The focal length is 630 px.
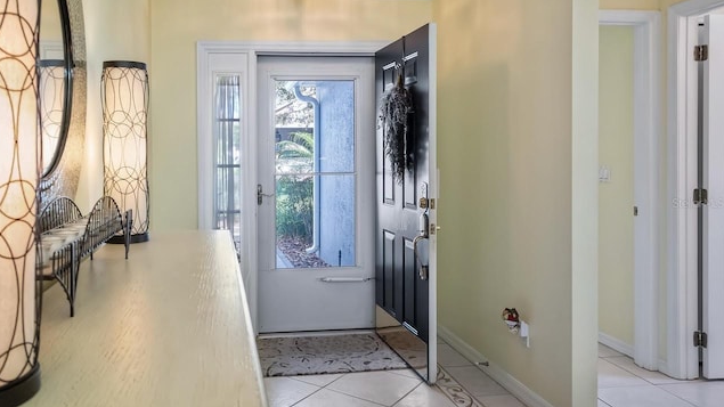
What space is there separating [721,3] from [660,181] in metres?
1.00

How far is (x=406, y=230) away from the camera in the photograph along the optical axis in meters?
3.82

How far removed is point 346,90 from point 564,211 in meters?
2.21

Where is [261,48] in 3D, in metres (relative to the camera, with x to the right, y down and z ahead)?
(-0.68, -1.05, 4.29)

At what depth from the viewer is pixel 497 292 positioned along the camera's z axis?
3.51 meters

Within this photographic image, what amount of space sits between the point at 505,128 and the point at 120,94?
2039 mm

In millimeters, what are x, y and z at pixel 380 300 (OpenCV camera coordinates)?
(128, 682, 4462)

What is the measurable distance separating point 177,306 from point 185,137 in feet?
11.0

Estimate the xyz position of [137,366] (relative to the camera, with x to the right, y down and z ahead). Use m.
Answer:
(-0.26, 0.19, 0.74)

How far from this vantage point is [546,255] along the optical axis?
9.74 feet

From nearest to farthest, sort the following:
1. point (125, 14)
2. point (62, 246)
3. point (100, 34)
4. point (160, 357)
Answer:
point (160, 357)
point (62, 246)
point (100, 34)
point (125, 14)

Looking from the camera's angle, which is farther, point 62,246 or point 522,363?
point 522,363

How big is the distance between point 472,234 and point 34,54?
11.0 feet

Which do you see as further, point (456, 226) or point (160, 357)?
point (456, 226)

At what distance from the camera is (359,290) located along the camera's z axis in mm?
4602

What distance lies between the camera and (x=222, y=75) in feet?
14.0

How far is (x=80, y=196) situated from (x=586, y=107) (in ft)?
6.68

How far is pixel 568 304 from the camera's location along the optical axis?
2782 millimetres

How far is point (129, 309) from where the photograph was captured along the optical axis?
3.34 ft

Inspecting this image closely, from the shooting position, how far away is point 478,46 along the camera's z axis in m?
3.74

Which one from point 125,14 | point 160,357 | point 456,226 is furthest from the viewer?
point 456,226

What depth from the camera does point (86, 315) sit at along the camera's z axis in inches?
39.1

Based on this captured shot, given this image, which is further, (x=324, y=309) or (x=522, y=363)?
(x=324, y=309)
